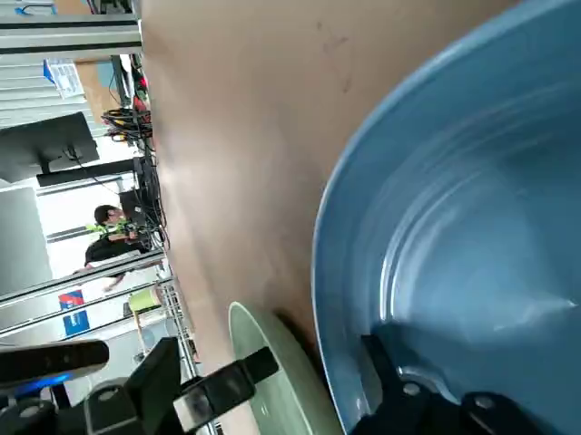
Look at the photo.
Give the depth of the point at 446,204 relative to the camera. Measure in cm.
Looks like 10.4 centimetres.

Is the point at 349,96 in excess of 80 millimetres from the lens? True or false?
True.

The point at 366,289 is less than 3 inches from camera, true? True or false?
False.

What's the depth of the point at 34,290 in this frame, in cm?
It's roughly 137.7 centimetres from the lens.

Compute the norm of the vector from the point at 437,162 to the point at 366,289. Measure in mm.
approx 57 millimetres

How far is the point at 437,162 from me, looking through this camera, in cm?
9.7 centimetres, roughly.

